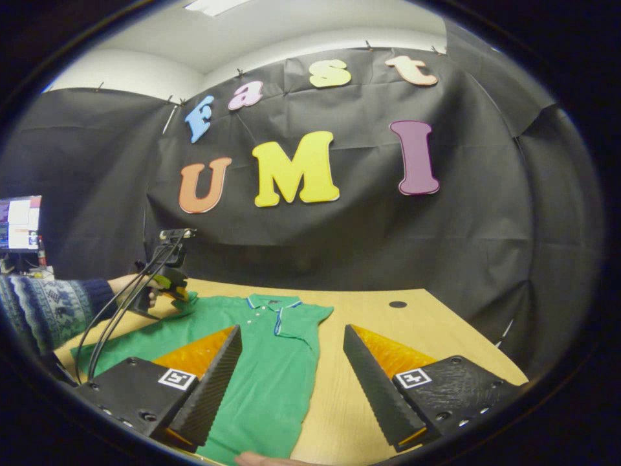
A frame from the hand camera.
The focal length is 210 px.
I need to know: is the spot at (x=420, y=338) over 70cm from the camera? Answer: no
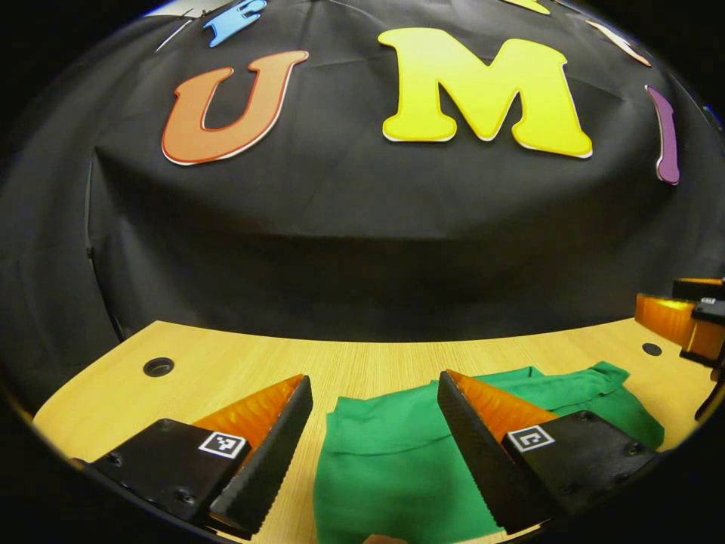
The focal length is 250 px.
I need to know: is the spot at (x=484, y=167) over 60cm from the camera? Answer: no
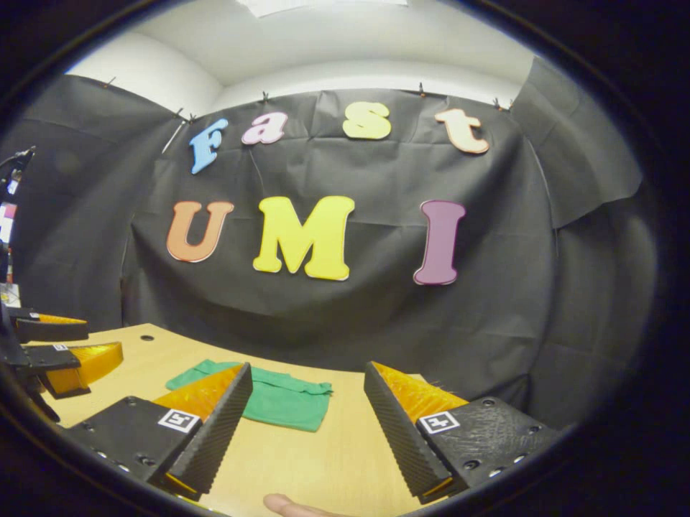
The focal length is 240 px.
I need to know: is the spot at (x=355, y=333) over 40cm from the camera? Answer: yes
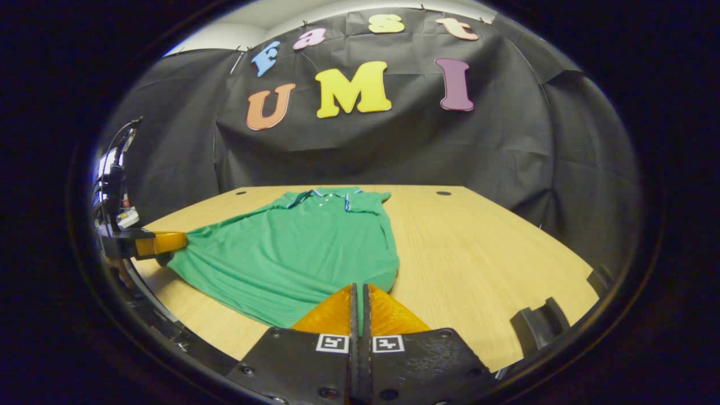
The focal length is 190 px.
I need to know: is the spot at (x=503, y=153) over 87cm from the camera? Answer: no
